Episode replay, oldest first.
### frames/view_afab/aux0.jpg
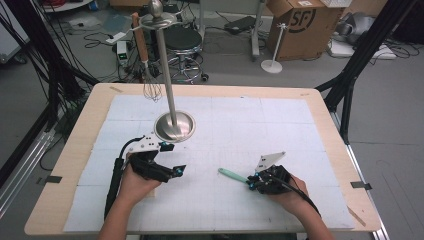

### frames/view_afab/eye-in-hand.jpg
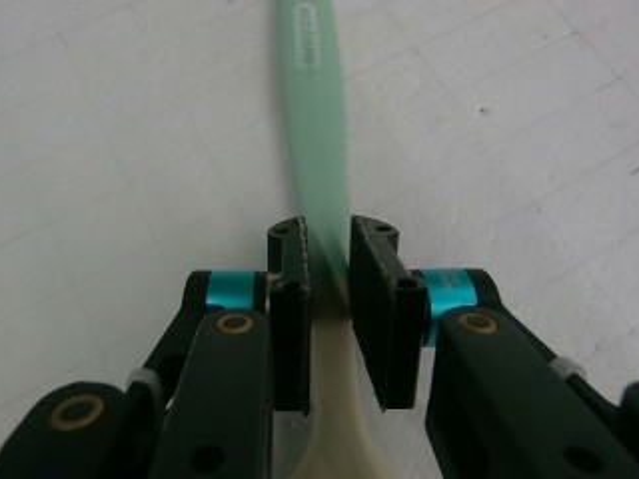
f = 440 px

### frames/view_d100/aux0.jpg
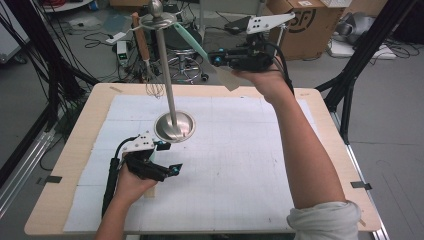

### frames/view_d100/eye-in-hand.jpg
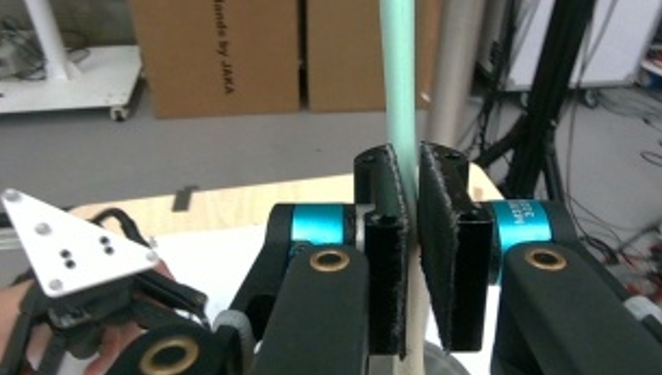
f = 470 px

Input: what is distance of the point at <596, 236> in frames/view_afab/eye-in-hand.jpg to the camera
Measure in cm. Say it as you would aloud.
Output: Twelve centimetres.
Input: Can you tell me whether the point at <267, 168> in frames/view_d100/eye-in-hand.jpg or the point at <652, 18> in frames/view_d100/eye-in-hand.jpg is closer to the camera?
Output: The point at <267, 168> in frames/view_d100/eye-in-hand.jpg.
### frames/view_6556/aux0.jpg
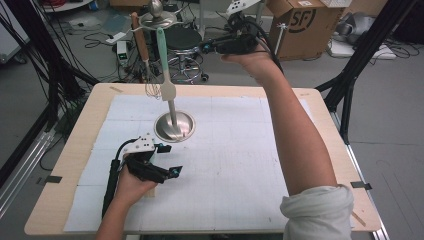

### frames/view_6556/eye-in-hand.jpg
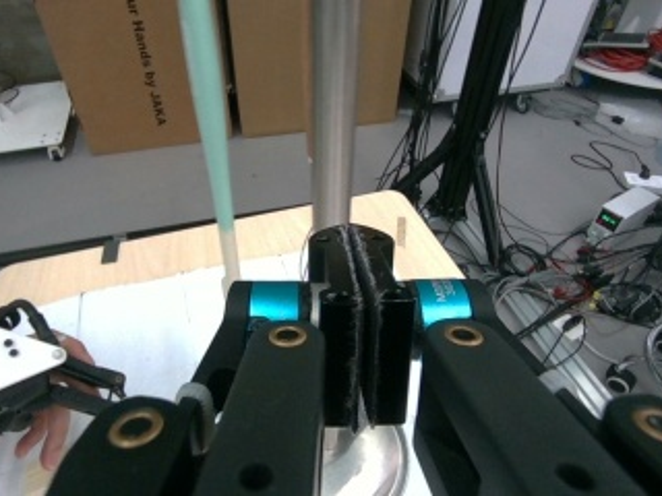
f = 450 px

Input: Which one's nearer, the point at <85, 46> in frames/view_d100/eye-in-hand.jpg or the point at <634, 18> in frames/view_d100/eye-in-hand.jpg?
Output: The point at <634, 18> in frames/view_d100/eye-in-hand.jpg.
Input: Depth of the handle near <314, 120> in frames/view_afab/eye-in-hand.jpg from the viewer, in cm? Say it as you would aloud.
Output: Twelve centimetres.
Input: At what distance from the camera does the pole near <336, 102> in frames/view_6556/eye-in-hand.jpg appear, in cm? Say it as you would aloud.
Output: Seventeen centimetres.
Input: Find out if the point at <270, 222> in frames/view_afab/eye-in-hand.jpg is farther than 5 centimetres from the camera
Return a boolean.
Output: True
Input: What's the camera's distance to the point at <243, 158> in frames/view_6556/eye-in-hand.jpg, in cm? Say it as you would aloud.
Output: One hundred eighty-seven centimetres.
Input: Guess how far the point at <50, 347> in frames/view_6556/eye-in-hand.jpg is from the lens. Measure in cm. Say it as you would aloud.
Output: Twenty-eight centimetres.
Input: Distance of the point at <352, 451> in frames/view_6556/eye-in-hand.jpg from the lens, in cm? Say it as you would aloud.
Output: Forty centimetres.
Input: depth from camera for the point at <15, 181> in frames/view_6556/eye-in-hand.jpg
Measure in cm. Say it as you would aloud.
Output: One hundred seventy-two centimetres.
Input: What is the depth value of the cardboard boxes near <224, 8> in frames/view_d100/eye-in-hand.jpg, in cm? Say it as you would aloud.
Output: One hundred seventy-eight centimetres.
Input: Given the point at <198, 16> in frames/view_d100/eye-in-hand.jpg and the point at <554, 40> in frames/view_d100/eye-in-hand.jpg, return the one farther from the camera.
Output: The point at <198, 16> in frames/view_d100/eye-in-hand.jpg.
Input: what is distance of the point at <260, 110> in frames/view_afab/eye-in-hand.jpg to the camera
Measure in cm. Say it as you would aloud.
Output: Thirteen centimetres.
